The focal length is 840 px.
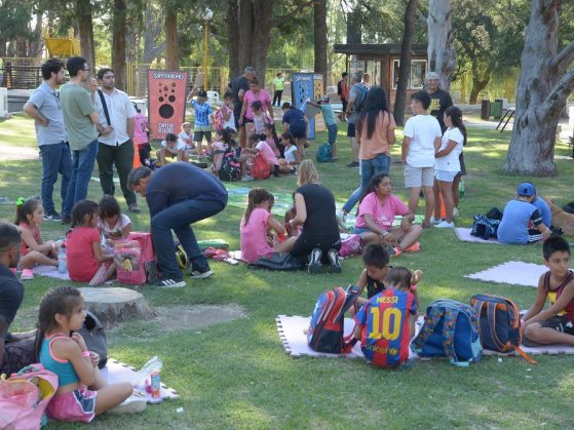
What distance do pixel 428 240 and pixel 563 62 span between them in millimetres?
7262

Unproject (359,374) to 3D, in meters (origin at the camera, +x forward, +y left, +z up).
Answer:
(5.51, -0.48, -1.04)

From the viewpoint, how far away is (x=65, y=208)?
33.9ft

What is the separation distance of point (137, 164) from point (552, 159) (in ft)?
25.7

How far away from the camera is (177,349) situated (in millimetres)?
5887

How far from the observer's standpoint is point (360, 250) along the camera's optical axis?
9.12 m

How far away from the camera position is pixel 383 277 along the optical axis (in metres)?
6.41

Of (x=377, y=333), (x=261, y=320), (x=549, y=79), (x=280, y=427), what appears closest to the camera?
(x=280, y=427)

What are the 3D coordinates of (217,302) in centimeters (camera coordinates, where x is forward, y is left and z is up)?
(728, 60, -75)

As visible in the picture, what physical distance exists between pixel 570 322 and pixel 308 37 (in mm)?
35608

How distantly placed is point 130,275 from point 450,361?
320cm

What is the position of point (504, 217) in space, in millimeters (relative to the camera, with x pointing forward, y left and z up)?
(10008, -2591, -24)

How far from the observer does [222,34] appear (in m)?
43.6

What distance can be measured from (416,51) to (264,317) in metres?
28.6

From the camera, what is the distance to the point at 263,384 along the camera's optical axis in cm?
528

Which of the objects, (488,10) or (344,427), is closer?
(344,427)

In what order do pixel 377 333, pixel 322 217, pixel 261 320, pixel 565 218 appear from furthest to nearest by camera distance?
pixel 565 218 → pixel 322 217 → pixel 261 320 → pixel 377 333

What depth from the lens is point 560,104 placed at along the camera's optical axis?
15.3 metres

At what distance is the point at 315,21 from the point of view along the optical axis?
2996 cm

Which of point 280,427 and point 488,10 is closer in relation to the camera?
point 280,427

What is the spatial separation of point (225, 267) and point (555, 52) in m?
9.90

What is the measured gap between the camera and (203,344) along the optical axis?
6038 millimetres

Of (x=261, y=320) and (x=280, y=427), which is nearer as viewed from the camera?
(x=280, y=427)
